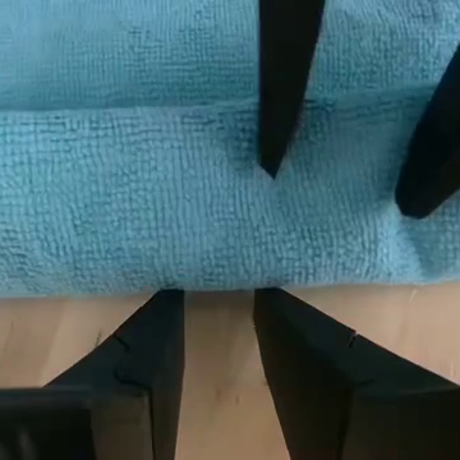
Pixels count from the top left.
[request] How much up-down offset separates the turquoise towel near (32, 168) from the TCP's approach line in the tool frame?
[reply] up: 4 centimetres
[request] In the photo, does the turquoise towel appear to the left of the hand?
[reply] yes
